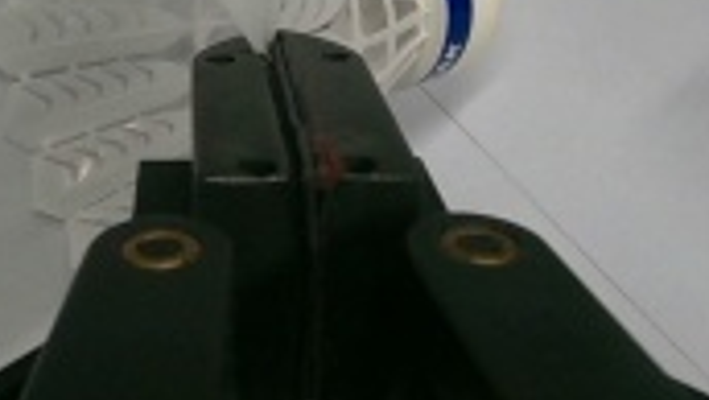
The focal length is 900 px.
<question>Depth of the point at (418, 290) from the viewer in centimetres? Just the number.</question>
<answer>7.9</answer>
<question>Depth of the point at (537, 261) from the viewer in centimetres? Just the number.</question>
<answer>8.2</answer>
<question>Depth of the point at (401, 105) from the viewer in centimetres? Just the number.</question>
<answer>16.2</answer>
